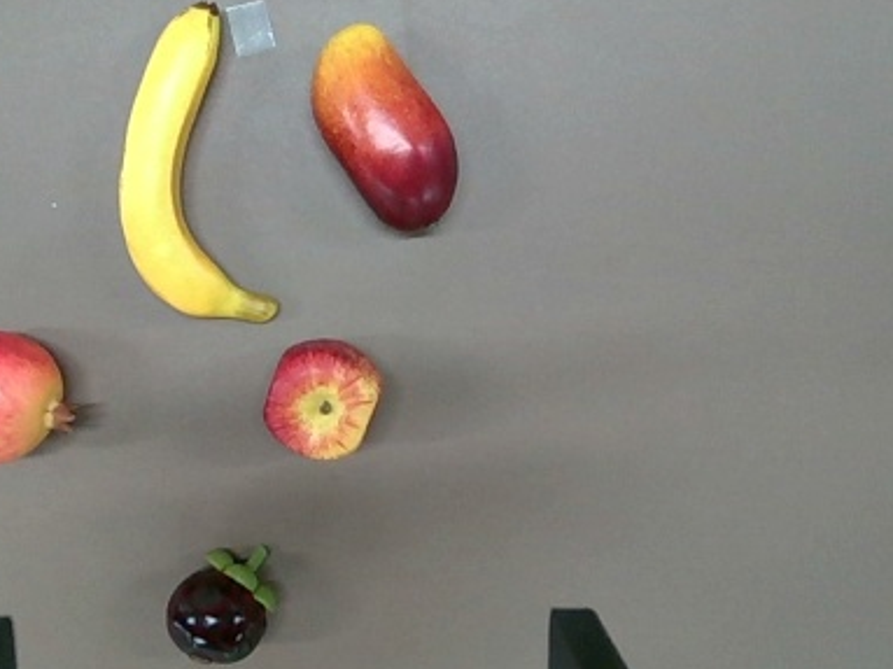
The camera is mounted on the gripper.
Listing them right to left as the camera sees them, which should I name first, the oblong red-and-yellow fruit at pixel (385,127) or the long yellow banana?
The oblong red-and-yellow fruit.

A hand reaching in from which edge of the photo is less likely to knock the long yellow banana, right or left?
Right.

A guess about which side of the oblong red-and-yellow fruit at pixel (385,127) the green cap at pixel (245,576) is on turned out correct. Which side was guessed, left or right?
Left.

If only the left half of the picture were kept, would the green cap at pixel (245,576) be cropped out?
No.

